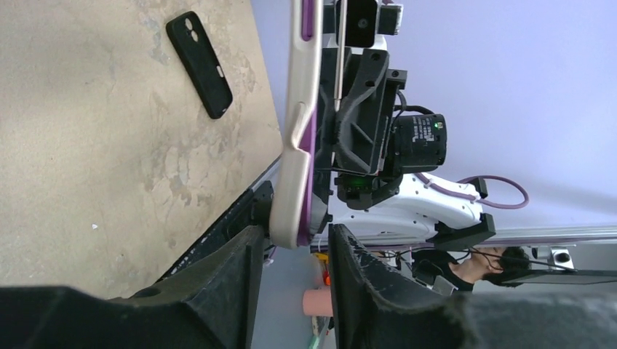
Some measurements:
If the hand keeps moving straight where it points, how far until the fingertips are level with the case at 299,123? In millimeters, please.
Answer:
14 millimeters
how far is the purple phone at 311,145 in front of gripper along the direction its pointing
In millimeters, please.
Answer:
11 millimeters
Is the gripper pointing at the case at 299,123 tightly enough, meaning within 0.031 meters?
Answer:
no
